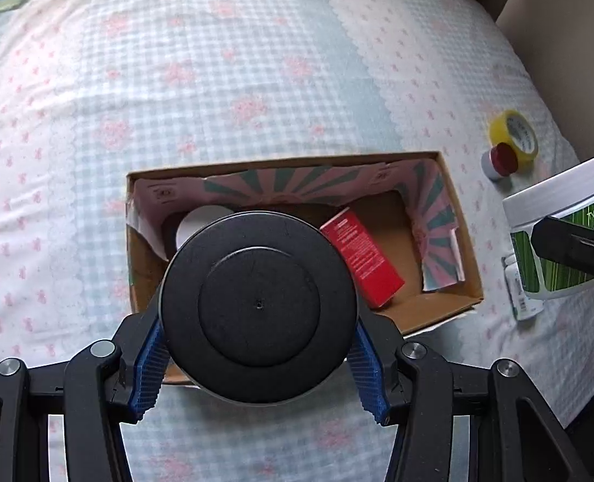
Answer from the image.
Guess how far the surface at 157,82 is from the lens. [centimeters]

37.7 centimeters

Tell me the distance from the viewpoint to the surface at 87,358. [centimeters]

6.8 centimeters

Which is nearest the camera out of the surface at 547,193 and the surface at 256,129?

The surface at 547,193

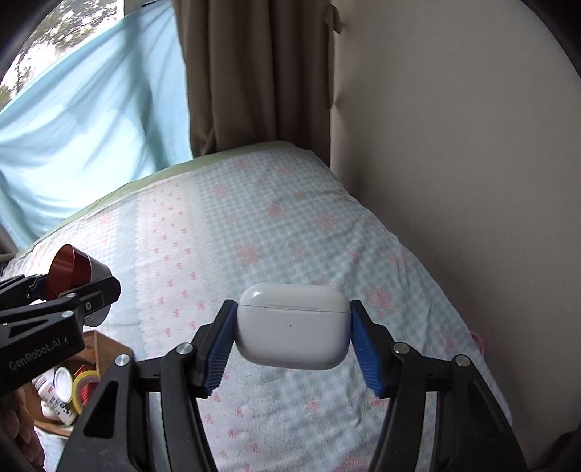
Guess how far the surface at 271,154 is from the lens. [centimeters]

57.5 centimeters

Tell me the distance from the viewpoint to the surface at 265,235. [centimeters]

41.0 centimeters

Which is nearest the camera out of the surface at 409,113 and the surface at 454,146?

The surface at 454,146

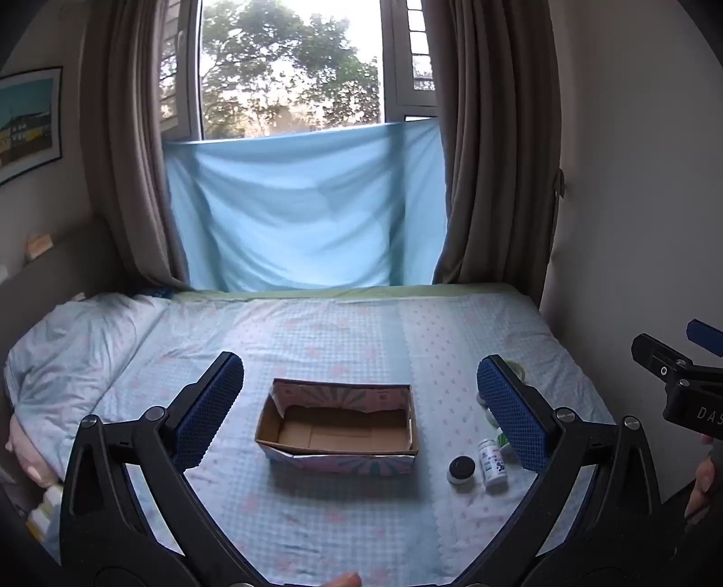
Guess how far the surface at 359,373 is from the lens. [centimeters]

73.3 centimeters

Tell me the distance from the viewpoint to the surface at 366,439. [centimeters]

55.4 centimeters

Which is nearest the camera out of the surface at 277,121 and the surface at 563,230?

The surface at 563,230

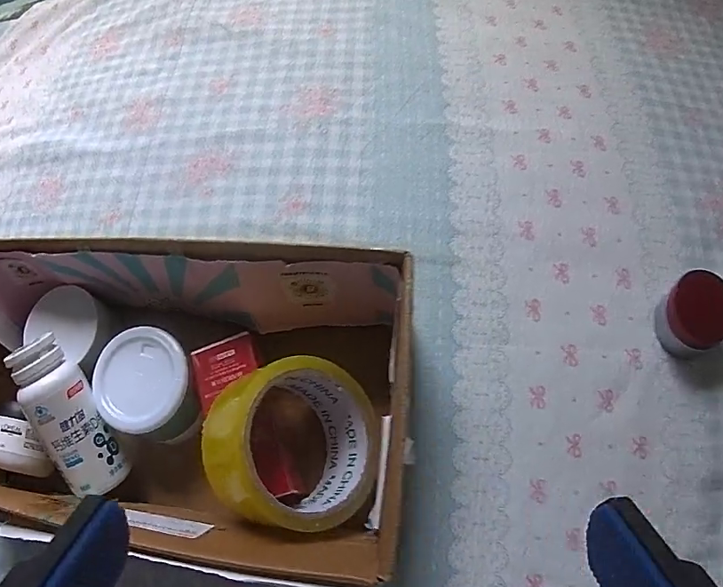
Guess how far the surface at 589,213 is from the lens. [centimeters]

36.7 centimeters

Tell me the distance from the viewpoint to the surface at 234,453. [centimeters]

24.8 centimeters

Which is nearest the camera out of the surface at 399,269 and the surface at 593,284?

The surface at 399,269

